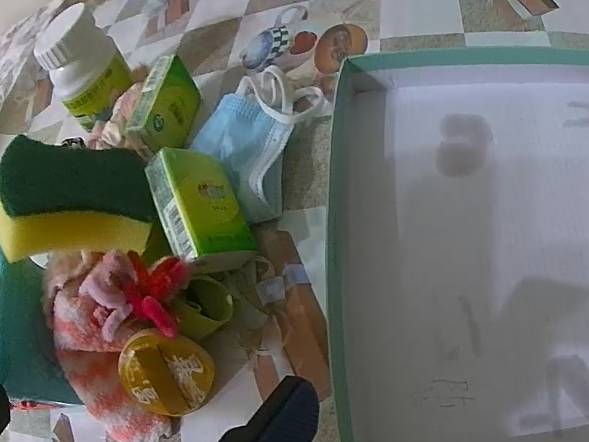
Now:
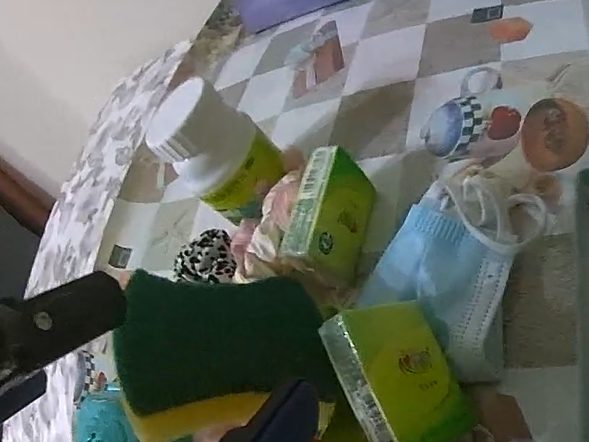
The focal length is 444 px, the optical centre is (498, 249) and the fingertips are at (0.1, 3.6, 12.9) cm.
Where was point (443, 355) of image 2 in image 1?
[235, 198]
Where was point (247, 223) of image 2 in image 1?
[100, 124]
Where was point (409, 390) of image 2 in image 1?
[205, 207]
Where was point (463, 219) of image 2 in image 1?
[259, 100]
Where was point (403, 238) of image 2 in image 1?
[215, 117]
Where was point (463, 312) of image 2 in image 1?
[251, 165]
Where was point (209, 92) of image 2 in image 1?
[87, 15]
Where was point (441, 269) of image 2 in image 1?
[239, 136]
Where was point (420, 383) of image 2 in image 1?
[213, 205]
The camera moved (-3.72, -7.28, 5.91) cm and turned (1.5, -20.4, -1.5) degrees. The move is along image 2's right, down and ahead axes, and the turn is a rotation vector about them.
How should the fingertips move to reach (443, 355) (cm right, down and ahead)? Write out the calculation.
Match in image 1: (235, 198)
Lens distortion: too large to triangulate
Estimated depth ≈ 19.1 cm
Right of the camera = (x − centre x) × depth / focal length = (443 − 498) × 19.1 / 444 = -2.4 cm
Down from the camera = (y − centre y) × depth / focal length = (355 − 249) × 19.1 / 444 = 4.6 cm
From the fingertips = (right, down, depth) − fingertips = (-2.4, 4.6, 19.1) − (0.1, 3.6, 12.9) = (-2.5, 1.0, 6.2) cm
Between the fingers? no
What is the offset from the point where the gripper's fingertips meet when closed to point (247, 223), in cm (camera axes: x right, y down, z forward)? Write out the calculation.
Match in image 1: (100, 124)
Lens distortion: too large to triangulate
Estimated depth ≈ 23.4 cm
Right of the camera ≈ -14.9 cm
Down from the camera ≈ -1.6 cm
From the fingertips = (right, down, depth) − fingertips = (-14.9, -1.6, 23.4) − (0.1, 3.6, 12.9) = (-15.0, -5.2, 10.5) cm
Between the fingers? no
